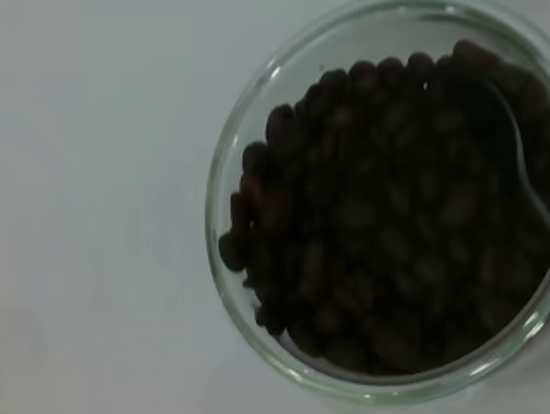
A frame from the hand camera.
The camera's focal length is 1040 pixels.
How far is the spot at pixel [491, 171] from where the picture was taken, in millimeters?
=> Estimated at 210 millimeters.
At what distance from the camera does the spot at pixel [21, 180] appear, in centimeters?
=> Somewhere near 37.9 centimeters.
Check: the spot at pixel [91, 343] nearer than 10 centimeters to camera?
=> no
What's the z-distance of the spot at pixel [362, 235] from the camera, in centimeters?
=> The camera is 21.7 centimeters from the spot at pixel [362, 235].
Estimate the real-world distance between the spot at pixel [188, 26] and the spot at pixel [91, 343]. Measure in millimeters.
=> About 112 millimeters, straight-line.
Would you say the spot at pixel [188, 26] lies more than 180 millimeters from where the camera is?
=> yes
